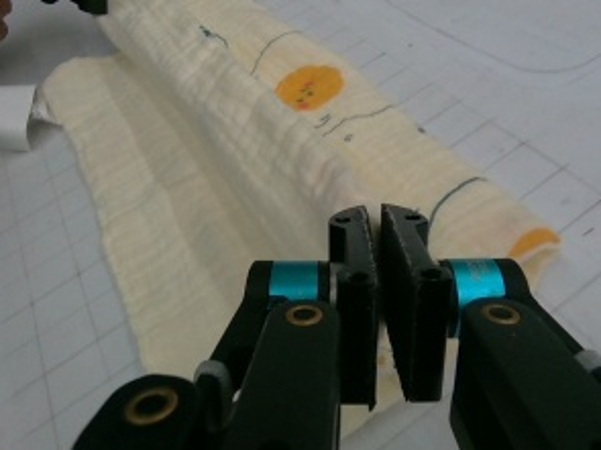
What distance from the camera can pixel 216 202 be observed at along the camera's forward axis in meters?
0.209

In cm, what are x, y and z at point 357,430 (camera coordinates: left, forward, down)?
(-1.8, 13.6, 6.4)

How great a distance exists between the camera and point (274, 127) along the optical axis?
0.187 meters

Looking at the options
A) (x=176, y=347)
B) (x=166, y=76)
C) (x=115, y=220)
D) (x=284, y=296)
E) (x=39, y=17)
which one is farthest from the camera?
(x=39, y=17)

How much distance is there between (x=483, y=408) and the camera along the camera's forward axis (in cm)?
6.1

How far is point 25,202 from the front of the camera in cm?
25.1

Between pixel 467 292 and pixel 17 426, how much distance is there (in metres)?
0.177

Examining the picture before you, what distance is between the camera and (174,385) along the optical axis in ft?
0.188

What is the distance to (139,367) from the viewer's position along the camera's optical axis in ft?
0.561

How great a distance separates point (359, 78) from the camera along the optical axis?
0.753ft

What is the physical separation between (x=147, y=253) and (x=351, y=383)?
0.484 ft

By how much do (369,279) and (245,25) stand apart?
0.249m

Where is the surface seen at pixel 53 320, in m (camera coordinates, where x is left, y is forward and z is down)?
(0.106, 0.196, 0.041)

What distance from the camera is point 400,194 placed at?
0.547ft

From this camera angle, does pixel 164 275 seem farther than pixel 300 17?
No

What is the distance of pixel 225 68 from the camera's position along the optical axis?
8.71 inches

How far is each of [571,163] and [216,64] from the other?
0.555 ft

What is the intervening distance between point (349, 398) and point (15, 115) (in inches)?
11.02

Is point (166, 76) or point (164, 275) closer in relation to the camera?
point (164, 275)

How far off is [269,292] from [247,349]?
13mm

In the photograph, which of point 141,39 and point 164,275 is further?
point 141,39

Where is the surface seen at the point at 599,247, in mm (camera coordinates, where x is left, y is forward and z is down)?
(-104, 147, 8)

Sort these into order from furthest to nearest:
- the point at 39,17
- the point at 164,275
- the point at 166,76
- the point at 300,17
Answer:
the point at 39,17, the point at 300,17, the point at 166,76, the point at 164,275
